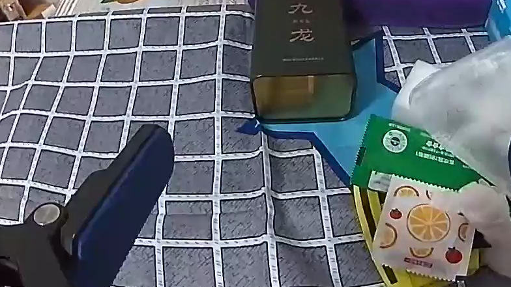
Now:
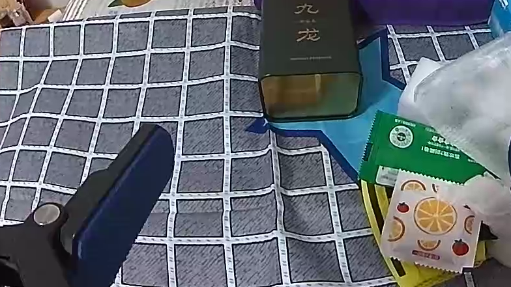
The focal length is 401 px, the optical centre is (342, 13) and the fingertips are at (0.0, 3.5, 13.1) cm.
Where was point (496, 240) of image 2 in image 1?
[490, 248]
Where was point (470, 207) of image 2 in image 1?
[465, 215]
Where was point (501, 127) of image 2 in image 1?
[497, 133]
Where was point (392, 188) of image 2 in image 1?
[385, 193]
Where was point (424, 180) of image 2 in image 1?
[418, 186]
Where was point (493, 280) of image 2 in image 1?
out of view
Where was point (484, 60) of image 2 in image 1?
[481, 64]
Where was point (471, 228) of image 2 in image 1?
[465, 235]
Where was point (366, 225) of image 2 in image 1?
[358, 230]
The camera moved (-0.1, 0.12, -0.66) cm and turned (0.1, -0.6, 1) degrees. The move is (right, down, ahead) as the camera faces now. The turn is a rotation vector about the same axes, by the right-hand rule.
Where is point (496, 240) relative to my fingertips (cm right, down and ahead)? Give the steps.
Match in image 1: (490, 248)
Lens distortion: too large to triangulate
Depth by eye ~ 22.5 cm
Right of the camera ~ 10.4 cm
Down from the camera ~ 15.4 cm
From the fingertips = (right, down, depth) - fingertips = (10.4, 15.4, 22.5) - (0.0, 3.5, 13.1) = (10.4, 11.9, 9.4) cm
Would the fingertips close on that exact spot? no
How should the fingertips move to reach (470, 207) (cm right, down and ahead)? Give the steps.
Match in image 1: (465, 215)
Lens distortion: too large to triangulate
Depth by eye ~ 23.1 cm
Right of the camera ~ 8.4 cm
Down from the camera ~ 12.7 cm
From the fingertips = (right, down, depth) - fingertips = (8.4, 12.7, 23.1) - (0.0, 3.5, 13.1) = (8.4, 9.2, 10.0) cm
Would the fingertips close on that exact spot? no
